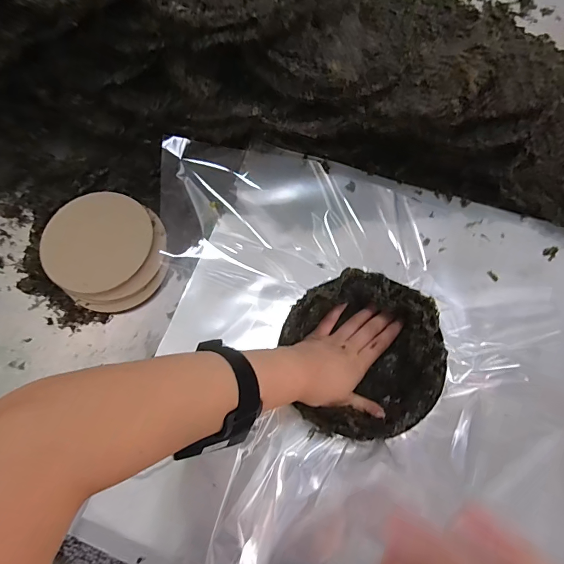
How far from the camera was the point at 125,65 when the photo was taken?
1.603 ft

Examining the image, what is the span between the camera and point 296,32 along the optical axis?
1.427ft

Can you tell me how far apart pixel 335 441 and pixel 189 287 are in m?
0.26

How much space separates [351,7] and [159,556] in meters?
0.63

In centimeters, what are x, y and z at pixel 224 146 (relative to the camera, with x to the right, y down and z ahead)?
(-7.4, -17.7, 54.3)

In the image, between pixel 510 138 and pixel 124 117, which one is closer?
pixel 510 138

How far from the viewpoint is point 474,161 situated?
482 millimetres

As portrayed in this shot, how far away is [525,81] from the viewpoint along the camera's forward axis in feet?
1.51

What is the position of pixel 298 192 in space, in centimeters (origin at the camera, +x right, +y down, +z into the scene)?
(2.5, -12.2, 56.1)

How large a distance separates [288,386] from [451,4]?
0.50 m

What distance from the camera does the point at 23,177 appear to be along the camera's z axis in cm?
57.8

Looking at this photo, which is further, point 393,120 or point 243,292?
point 243,292

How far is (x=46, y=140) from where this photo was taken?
1.988ft

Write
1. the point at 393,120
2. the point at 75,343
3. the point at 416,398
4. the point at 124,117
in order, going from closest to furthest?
the point at 416,398
the point at 393,120
the point at 75,343
the point at 124,117

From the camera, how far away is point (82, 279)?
50.2 centimetres

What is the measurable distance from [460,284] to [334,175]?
0.22m

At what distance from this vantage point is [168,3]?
41.8 centimetres

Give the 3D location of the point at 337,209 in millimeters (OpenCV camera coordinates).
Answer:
(62, -77, 438)

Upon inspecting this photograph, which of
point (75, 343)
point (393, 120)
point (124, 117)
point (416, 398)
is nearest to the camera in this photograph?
point (416, 398)

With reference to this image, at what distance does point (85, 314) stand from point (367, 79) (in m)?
0.43

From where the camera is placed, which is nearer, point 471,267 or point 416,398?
point 416,398

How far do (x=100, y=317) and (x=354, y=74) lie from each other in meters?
0.41

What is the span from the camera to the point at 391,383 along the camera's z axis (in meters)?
0.42
